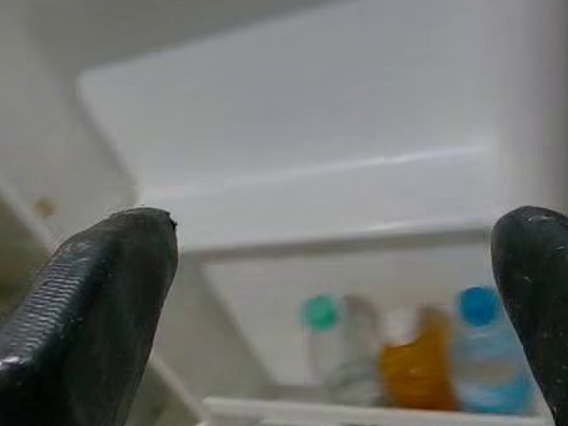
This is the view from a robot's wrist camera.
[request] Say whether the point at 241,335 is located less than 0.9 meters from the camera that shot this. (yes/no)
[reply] yes
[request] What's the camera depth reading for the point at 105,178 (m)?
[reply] approx. 0.424 meters
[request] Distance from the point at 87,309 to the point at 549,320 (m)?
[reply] approx. 0.070 meters
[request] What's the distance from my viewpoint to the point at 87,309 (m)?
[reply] approx. 0.066 meters
